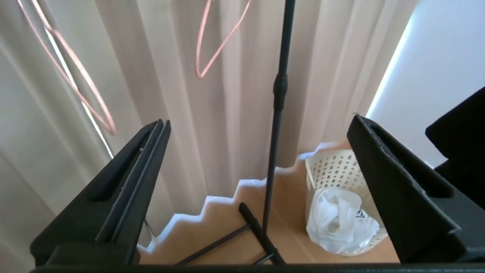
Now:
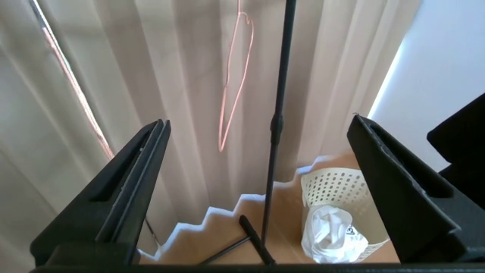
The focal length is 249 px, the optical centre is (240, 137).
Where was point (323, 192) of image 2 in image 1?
[328, 177]
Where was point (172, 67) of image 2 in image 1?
[163, 28]
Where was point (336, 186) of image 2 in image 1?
[341, 170]
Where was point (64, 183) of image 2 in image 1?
[43, 160]
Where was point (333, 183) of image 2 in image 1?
[338, 167]
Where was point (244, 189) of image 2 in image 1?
[244, 176]
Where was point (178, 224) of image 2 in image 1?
[175, 215]
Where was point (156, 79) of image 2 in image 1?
[145, 39]
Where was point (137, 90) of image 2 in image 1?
[124, 54]
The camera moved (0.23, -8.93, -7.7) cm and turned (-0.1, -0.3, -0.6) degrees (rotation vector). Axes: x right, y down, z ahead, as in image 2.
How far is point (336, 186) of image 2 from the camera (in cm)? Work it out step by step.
Same point in image 1: (341, 170)
Lens distortion: small
Without the rotation = (341, 170) rotated by (0.1, 0.3, 0.6) degrees = (342, 171)
Parallax in y = 171 − 186 = -15 px
Pixels from centre = 171 − 137 = 34 px
Depth = (focal length × move down − pixels from centre × move ahead) ÷ parallax = (249 × (-8.93) − 34 × (-7.7)) ÷ (-15) = (-2223.57 − (-261.8)) ÷ (-15) = -1961.77 ÷ (-15) = 130.8 cm
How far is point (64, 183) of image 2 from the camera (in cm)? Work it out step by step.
Same point in image 1: (43, 160)
Lens distortion: small
Without the rotation = (43, 160) rotated by (0.1, 0.3, 0.6) degrees = (45, 157)
Parallax in y = 157 − 183 = -26 px
Pixels from centre = 157 − 137 = 20 px
Depth = (focal length × move down − pixels from centre × move ahead) ÷ parallax = (249 × (-8.93) − 20 × (-7.7)) ÷ (-26) = (-2223.57 − (-154)) ÷ (-26) = -2069.57 ÷ (-26) = 79.6 cm
